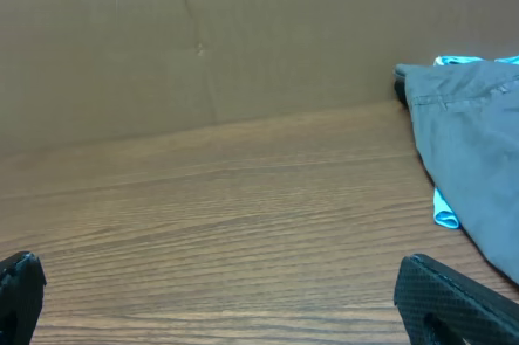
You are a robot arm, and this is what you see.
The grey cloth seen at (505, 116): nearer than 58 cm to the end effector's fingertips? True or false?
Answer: True.
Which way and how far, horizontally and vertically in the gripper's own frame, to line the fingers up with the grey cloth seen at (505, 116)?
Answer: 29.1 cm to the right, then 7.2 cm down.
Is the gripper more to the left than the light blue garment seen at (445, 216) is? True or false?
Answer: True.
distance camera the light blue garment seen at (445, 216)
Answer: 34.3 cm.
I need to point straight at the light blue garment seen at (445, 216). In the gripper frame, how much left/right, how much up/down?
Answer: 20.4 cm to the right, then 14.0 cm down.
